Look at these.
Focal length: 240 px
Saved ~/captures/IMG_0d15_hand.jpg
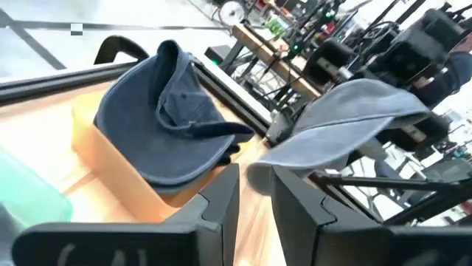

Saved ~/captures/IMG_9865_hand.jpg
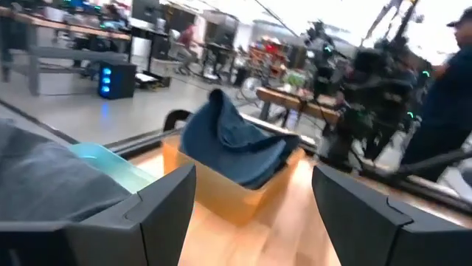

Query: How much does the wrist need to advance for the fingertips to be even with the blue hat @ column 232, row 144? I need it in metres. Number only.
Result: 0.333
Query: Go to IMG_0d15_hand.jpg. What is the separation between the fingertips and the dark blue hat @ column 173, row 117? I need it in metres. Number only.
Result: 0.286
